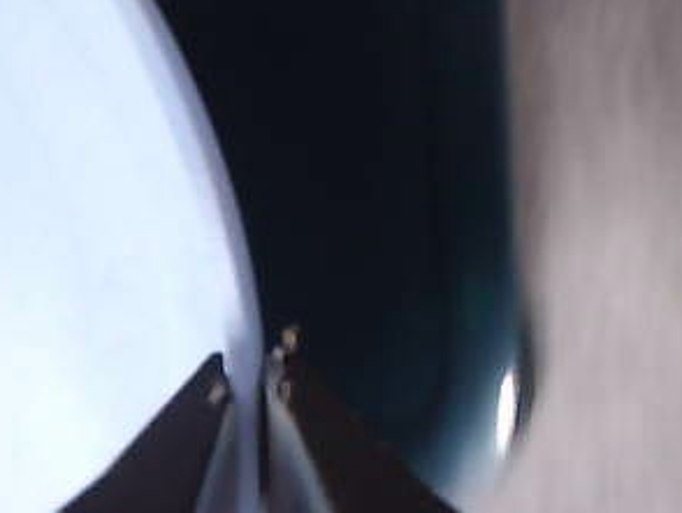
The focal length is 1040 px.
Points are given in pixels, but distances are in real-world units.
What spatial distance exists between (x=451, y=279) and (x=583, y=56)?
4.4cm

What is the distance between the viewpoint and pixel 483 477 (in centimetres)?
19.4

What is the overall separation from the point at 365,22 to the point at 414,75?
13mm

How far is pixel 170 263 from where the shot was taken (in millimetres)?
148

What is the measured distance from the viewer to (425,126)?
0.599ft

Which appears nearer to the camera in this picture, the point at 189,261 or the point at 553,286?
the point at 189,261

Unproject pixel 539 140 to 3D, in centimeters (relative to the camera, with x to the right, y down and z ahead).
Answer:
(3.4, -2.0, 18.2)

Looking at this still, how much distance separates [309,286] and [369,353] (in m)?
0.017

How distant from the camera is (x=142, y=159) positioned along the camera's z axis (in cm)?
14.6

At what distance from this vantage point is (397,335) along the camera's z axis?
0.633ft

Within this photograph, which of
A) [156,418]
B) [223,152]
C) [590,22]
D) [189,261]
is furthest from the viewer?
[223,152]

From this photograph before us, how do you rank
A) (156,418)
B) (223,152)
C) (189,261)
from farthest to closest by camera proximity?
1. (223,152)
2. (189,261)
3. (156,418)

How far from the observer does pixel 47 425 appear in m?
0.170

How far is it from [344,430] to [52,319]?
73mm

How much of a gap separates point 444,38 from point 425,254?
38 mm

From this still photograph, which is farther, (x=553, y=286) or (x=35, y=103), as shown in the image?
(x=553, y=286)

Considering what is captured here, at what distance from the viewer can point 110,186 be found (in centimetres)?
15.1

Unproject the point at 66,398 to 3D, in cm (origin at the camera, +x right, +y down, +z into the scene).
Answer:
(-4.4, 2.3, 16.7)

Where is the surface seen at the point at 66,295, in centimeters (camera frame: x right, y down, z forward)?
(-4.3, 0.6, 16.2)

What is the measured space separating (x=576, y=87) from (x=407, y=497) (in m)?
0.102

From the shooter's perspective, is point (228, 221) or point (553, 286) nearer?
point (228, 221)

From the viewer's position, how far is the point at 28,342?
0.169 m

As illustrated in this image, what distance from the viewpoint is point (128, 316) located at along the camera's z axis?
15.5 cm
